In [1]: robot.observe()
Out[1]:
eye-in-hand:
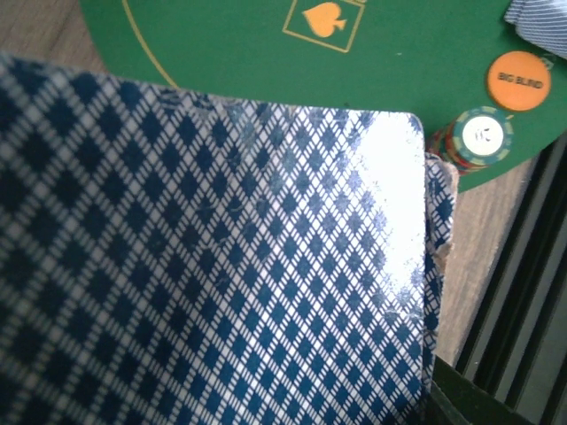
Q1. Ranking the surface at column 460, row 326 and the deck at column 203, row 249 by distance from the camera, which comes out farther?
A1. The surface at column 460, row 326.

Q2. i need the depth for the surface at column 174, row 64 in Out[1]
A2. 28.3 centimetres.

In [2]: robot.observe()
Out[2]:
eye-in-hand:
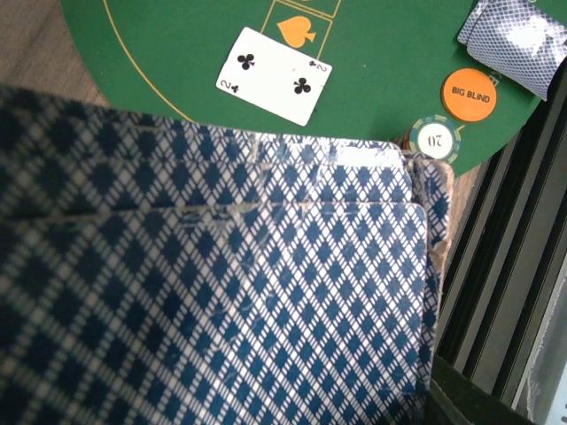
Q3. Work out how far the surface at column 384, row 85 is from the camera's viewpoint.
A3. 30.4 centimetres.

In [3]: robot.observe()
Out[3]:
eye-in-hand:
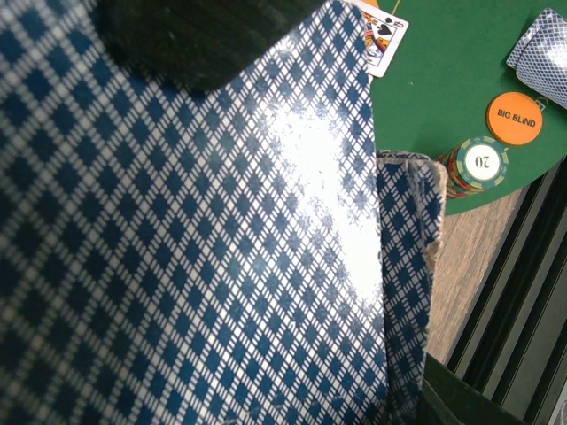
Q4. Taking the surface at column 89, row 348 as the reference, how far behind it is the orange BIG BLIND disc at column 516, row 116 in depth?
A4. 26.3 centimetres.

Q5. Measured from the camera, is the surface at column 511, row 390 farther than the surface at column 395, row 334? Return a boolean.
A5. True

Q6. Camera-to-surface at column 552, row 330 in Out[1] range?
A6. 26.8 centimetres.

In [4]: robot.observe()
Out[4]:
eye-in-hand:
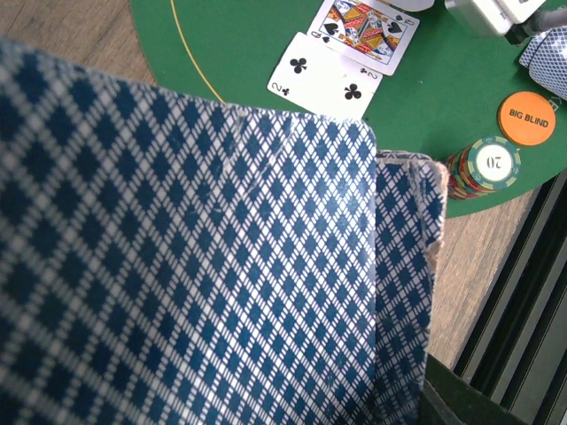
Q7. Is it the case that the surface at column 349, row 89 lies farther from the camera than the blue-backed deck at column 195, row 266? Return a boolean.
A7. True

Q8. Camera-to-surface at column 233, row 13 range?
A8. 30.9 centimetres.

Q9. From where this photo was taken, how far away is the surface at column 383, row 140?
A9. 29.9 centimetres.

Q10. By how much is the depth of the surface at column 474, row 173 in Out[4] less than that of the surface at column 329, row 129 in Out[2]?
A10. 5.0 centimetres.

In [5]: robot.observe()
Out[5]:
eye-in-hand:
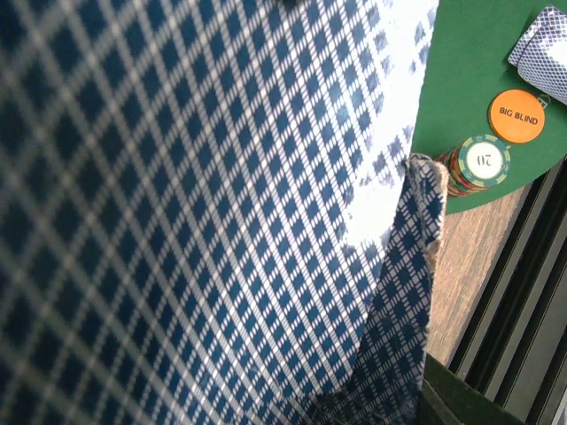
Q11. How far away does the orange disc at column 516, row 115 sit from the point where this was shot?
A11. 30.4 centimetres.

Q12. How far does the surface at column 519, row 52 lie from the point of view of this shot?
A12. 30.7 centimetres.

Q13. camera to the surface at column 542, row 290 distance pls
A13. 29.5 centimetres.

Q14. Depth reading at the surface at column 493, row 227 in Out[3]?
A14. 29.9 centimetres.

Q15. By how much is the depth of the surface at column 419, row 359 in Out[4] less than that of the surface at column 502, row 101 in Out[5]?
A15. 24.4 centimetres.

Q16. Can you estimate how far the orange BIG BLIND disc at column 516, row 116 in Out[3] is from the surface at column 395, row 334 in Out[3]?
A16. 32.2 centimetres.

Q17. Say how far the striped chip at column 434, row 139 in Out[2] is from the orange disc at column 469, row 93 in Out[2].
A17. 9.1 centimetres.

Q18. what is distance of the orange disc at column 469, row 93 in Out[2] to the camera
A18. 30.4 centimetres.

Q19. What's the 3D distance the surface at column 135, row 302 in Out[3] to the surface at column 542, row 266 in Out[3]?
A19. 35.0 centimetres.

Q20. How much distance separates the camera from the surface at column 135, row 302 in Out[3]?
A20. 4.3 centimetres.

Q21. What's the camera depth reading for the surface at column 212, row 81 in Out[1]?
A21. 28.1 centimetres.

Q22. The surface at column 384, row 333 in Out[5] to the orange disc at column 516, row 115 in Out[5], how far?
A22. 32.5 centimetres.

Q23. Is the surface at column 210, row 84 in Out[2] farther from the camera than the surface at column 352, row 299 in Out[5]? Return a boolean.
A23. True

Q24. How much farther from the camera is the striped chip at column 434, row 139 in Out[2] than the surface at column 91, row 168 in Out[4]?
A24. 21.2 centimetres.

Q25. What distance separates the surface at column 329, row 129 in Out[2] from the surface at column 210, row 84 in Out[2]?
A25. 10.9 centimetres.

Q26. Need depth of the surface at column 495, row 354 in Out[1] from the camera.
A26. 27.4 centimetres.

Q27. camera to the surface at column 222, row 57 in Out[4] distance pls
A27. 30.4 centimetres.

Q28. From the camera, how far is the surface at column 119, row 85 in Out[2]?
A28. 29.3 centimetres.

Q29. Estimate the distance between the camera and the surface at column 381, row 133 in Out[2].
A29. 30.1 centimetres.

